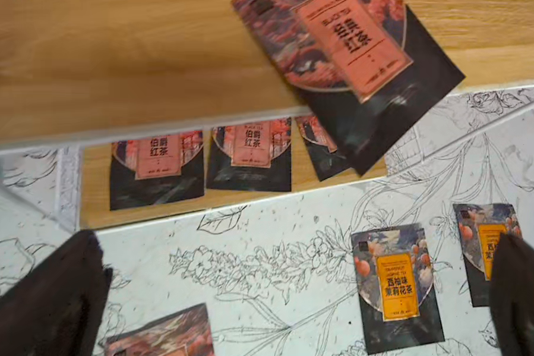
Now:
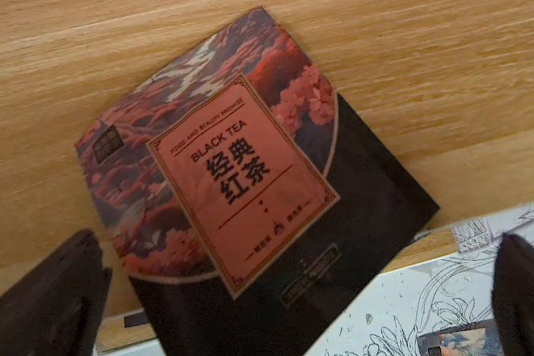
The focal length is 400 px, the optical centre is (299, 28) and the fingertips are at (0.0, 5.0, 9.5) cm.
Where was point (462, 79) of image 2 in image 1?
[475, 11]
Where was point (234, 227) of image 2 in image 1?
[356, 66]
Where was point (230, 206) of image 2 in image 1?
[351, 54]
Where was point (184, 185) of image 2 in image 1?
[321, 37]
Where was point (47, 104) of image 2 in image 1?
out of view
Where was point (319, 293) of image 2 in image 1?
[404, 110]
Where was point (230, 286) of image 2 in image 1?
[359, 96]
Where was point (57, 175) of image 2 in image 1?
[221, 19]
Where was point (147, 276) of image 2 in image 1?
[303, 85]
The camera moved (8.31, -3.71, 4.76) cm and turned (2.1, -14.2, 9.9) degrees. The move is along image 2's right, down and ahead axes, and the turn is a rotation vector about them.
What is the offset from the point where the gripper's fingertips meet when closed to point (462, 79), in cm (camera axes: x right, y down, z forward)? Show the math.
Match in image 1: (475, 11)
Lens distortion: small
Corrected for the turn = (475, 11) rotated by (-2.1, 14.2, -9.9) degrees = (604, -20)
Shift in x = 604 − 462 = 142 px
Pixels from centre = 604 − 299 = 305 px
Depth = (focal length × move right − pixels from centre × move ahead) ÷ shift = (400 × 8.31 − 305 × 4.76) ÷ 142 = (3324 − 1451.8) ÷ 142 = 1872.2 ÷ 142 = 13.2 cm
Right of the camera = (x − centre x) × depth ÷ focal length = (462 − 299) × 13.2 ÷ 400 = 5.4 cm
Down from the camera = (y − centre y) × depth ÷ focal length = (79 − 28) × 13.2 ÷ 400 = 1.7 cm
From the fingertips = (right, down, depth) − fingertips = (5.4, 1.7, 13.2) − (0.0, 5.0, 9.5) = (5.4, -3.3, 3.7) cm
Is that point where the fingertips would close? no
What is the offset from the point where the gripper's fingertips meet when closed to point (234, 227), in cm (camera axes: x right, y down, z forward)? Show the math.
Match in image 1: (356, 66)
Lens distortion: small
Corrected for the turn = (356, 66) rotated by (-2.1, 14.2, -9.9) degrees = (471, 64)
Shift in x = 471 − 234 = 237 px
Pixels from centre = 471 − 299 = 172 px
Depth = (focal length × move right − pixels from centre × move ahead) ÷ shift = (400 × 8.31 − 172 × 4.76) ÷ 237 = (3324 − 818.72) ÷ 237 = 2505.28 ÷ 237 = 10.6 cm
Right of the camera ≈ -1.7 cm
Down from the camera ≈ 4.9 cm
From the fingertips = (right, down, depth) − fingertips = (-1.7, 4.9, 10.6) − (0.0, 5.0, 9.5) = (-1.7, -0.1, 1.1) cm
Is that point where the fingertips would close? maybe
